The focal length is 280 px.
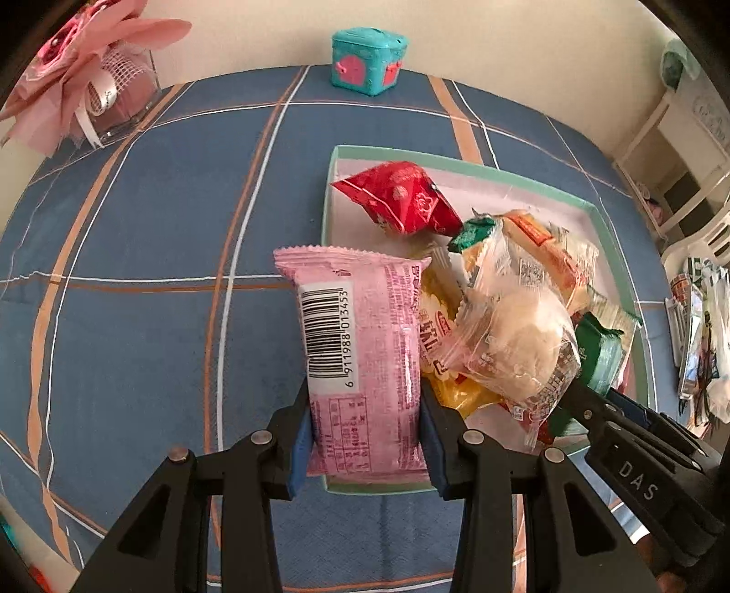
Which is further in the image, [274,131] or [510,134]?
[510,134]

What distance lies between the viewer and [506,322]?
11.0 centimetres

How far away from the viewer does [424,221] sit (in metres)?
0.152

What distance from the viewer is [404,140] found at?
0.242 m

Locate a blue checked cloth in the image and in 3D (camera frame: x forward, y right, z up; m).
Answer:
[159, 255], at (0.176, -0.161, 0.046)

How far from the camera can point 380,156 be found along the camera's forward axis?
199 millimetres

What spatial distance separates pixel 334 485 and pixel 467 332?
0.095 meters

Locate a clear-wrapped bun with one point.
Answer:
(515,346)

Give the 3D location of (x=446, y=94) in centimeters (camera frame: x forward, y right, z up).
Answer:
(30.8, 12.3, 32.5)

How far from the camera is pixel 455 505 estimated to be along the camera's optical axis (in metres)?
0.141

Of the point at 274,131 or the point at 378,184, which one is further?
the point at 274,131

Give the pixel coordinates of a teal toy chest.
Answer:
(367, 59)

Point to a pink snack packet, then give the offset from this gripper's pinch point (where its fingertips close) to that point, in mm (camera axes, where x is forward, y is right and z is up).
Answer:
(360, 351), offset (-34, -1, 22)

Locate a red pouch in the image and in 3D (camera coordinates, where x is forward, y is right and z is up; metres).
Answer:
[402,198], at (0.145, 0.021, 0.064)

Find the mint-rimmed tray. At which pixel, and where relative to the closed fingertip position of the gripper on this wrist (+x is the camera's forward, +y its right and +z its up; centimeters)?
(456,166), offset (7.6, 8.0, 16.1)

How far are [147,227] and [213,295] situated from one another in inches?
4.22

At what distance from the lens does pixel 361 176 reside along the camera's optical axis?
0.165 metres

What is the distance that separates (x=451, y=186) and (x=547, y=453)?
0.225 meters

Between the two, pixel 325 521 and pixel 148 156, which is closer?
pixel 325 521

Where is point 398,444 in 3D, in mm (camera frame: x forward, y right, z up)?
(95, 13, -48)

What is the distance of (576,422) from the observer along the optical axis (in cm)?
12.4

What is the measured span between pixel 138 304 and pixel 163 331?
3.7 cm

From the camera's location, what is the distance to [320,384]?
0.315 ft
